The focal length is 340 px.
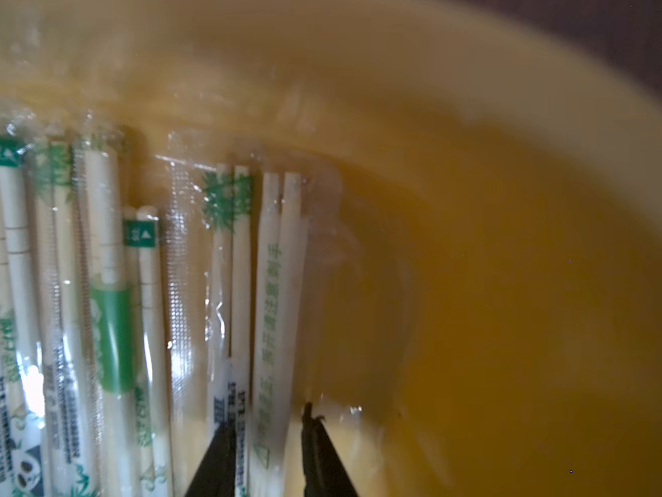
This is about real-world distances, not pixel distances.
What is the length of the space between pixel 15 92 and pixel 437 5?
3.83 inches

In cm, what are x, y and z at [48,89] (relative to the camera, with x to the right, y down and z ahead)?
(-6.4, -3.4, 6.8)

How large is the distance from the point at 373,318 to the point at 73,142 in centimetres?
8.5

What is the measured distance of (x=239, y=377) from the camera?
0.089 metres

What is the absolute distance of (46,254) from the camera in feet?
0.247

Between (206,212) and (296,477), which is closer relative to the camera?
(206,212)

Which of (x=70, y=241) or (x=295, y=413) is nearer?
(x=70, y=241)

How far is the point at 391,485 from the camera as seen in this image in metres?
0.109

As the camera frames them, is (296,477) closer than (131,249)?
No

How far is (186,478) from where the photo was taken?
94 millimetres

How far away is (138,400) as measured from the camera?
0.085 metres

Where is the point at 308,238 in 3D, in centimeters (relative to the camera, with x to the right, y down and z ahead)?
(-0.6, -0.2, 8.5)

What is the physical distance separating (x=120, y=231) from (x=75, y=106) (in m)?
0.028

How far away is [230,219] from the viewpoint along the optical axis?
0.080m

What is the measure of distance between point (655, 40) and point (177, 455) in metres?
0.155

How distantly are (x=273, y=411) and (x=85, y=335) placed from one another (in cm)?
5.4

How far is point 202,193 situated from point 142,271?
0.078 feet

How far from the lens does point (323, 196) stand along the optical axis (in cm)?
8.4

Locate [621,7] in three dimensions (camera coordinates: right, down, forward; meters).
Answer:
(0.064, -0.050, 0.088)

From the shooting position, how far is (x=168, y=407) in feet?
0.293

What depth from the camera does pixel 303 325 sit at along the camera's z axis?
0.297ft
